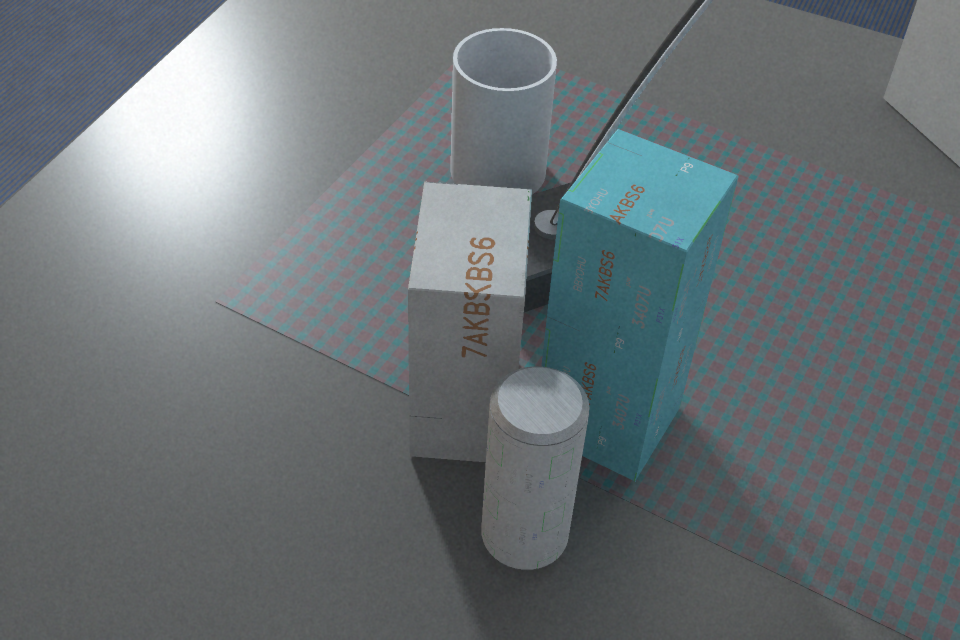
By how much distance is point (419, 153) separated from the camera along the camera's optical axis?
3.246 ft

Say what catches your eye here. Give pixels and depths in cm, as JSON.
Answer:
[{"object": "can", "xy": [532, 465], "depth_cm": 65.6}, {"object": "mug", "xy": [502, 117], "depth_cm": 89.2}]

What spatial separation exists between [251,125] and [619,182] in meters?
0.438

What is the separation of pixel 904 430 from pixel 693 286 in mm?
229

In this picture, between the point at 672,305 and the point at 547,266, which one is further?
the point at 547,266

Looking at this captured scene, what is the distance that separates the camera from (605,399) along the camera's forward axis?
2.446ft

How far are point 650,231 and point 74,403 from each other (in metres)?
0.406

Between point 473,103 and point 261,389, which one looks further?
point 473,103

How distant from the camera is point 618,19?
3.687 ft

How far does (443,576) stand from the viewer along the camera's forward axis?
0.736 meters

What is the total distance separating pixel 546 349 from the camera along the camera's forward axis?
0.744 metres

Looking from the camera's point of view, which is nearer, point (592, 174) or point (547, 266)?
point (592, 174)

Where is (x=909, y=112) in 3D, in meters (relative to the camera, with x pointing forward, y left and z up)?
(1.032, -0.358, 0.173)

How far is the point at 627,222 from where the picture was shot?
25.36 inches

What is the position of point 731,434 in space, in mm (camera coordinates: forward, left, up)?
(813, -165, -75)

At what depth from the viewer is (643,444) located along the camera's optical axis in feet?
2.477

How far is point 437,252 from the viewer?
0.694 m

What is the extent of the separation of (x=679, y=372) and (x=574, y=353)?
76mm
